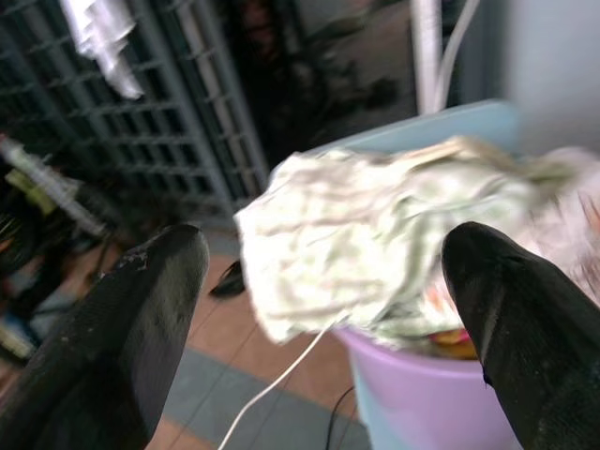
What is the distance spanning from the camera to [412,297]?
0.301 m

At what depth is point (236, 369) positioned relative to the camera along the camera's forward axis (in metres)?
1.038

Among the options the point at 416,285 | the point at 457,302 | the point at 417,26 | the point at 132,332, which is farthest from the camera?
the point at 417,26

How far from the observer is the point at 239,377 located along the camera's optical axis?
40.16 inches

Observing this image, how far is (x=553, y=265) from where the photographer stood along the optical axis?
0.246 feet

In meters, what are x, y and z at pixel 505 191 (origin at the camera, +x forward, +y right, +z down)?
(0.266, 0.142, -0.023)

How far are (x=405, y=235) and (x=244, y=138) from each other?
0.952 meters

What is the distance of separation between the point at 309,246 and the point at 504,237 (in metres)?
0.270

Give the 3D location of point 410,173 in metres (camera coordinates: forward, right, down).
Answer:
(0.342, 0.096, -0.045)

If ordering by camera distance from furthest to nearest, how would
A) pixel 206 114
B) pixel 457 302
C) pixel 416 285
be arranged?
pixel 206 114 → pixel 416 285 → pixel 457 302

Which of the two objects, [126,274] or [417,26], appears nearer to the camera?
[126,274]

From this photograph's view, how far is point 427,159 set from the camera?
1.098ft

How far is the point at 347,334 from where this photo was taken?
1.075 feet

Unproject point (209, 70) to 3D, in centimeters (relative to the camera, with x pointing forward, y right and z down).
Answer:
(105.3, -25.9, -42.6)

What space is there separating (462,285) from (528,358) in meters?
0.026

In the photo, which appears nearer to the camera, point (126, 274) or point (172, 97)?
point (126, 274)

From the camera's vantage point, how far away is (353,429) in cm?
85.8

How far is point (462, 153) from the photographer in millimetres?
322

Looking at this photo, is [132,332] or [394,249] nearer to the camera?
[132,332]

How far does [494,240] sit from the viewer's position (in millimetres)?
88
